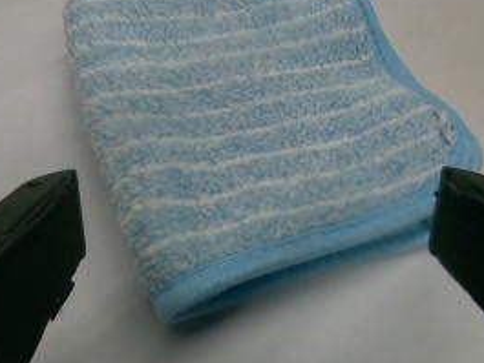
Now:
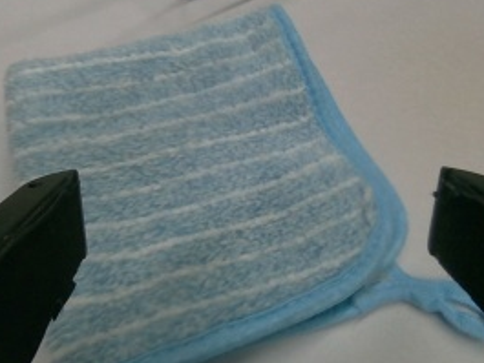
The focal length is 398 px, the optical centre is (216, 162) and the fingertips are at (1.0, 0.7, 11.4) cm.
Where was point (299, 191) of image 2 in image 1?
[371, 118]
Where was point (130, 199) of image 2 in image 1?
[202, 120]
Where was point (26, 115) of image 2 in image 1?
[91, 38]
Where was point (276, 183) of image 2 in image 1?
[347, 111]
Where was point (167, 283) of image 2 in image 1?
[252, 192]
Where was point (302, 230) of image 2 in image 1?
[379, 151]
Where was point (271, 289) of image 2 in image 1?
[358, 200]
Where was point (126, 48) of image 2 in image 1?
out of view
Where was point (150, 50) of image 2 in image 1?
out of view
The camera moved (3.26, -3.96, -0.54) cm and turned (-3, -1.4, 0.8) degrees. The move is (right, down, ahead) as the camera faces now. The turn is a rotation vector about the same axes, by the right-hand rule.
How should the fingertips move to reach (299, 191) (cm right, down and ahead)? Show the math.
In image 1: (371, 118)
Lens distortion: small
Without the rotation = (371, 118) rotated by (3, 1.4, -0.8) degrees = (383, 94)
Parallax in y = 94 - 191 = -97 px
Pixels from centre = 94 - 162 = -68 px
Depth = (focal length · move down - pixels from centre · move ahead) / parallax = (398 · (-3.96) - (-68) · (-0.54)) / (-97) = (-1576.08 - 36.72) / (-97) = -1612.8 / (-97) = 16.6 cm
Right of the camera = (x - centre x) · depth / focal length = (299 - 216) · 16.6 / 398 = 3.5 cm
Down from the camera = (y - centre y) · depth / focal length = (191 - 162) · 16.6 / 398 = 1.2 cm
From the fingertips = (right, down, depth) - fingertips = (3.5, 1.2, 16.6) - (1.0, 0.7, 11.4) = (2.5, 0.5, 5.2) cm
Between the fingers? no
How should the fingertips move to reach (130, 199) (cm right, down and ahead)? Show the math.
In image 1: (202, 120)
Lens distortion: small
Without the rotation = (202, 120) rotated by (3, 1.4, -0.8) degrees = (211, 99)
Parallax in y = 99 - 199 = -100 px
Pixels from centre = 99 - 162 = -63 px
Depth = (focal length · move down - pixels from centre · move ahead) / parallax = (398 · (-3.96) - (-63) · (-0.54)) / (-100) = (-1576.08 - 34.02) / (-100) = -1610.1 / (-100) = 16.1 cm
Right of the camera = (x - centre x) · depth / focal length = (130 - 216) · 16.1 / 398 = -3.5 cm
Down from the camera = (y - centre y) · depth / focal length = (199 - 162) · 16.1 / 398 = 1.5 cm
From the fingertips = (right, down, depth) - fingertips = (-3.5, 1.5, 16.1) - (1.0, 0.7, 11.4) = (-4.5, 0.8, 4.7) cm
Between the fingers? no
